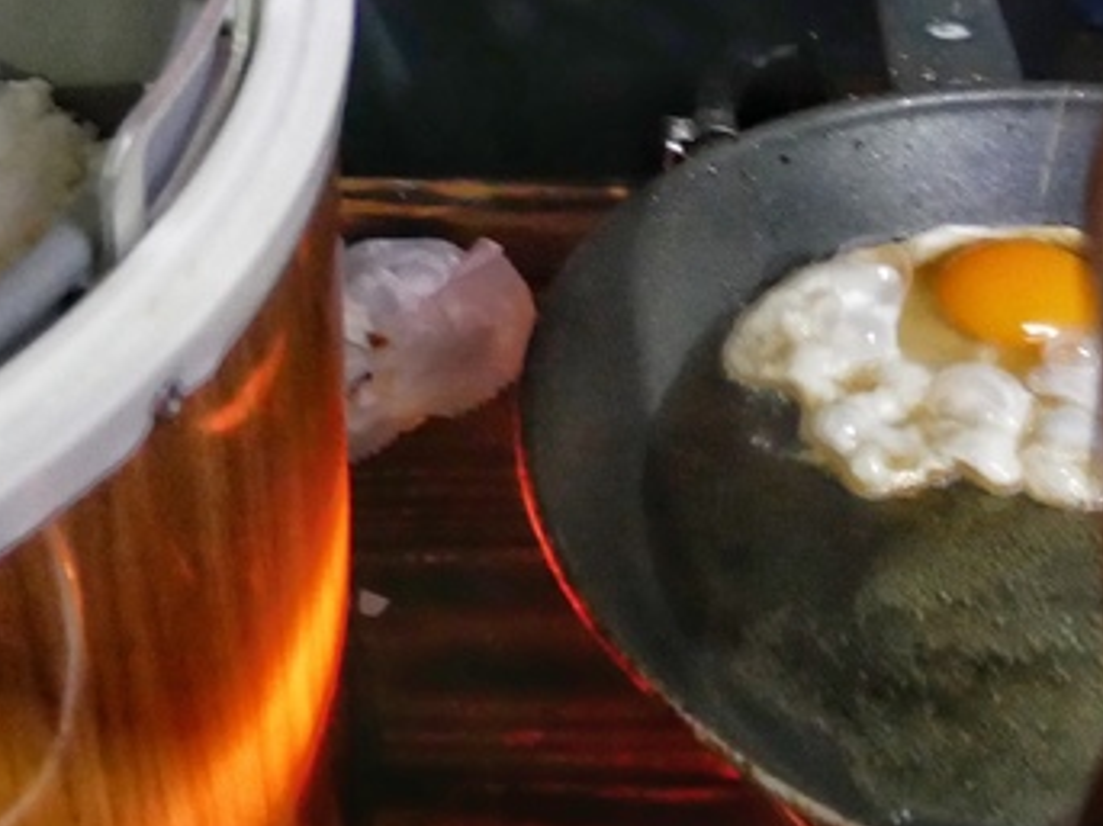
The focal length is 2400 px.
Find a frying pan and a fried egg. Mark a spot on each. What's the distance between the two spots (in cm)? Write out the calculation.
Frying pan: pixel (1008, 596), depth ≈ 58.0 cm
Fried egg: pixel (940, 364), depth ≈ 62.5 cm
Difference in the image plane ≈ 5.0 cm
Depth difference = 62.5 - 58.0 = 4.5 cm
Total distance = √(difference in the image plane² + depth difference²) = √(5.0² + 4.5²) = 6.7 cm
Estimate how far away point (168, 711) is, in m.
0.470
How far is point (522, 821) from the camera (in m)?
0.554
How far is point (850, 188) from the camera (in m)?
0.659
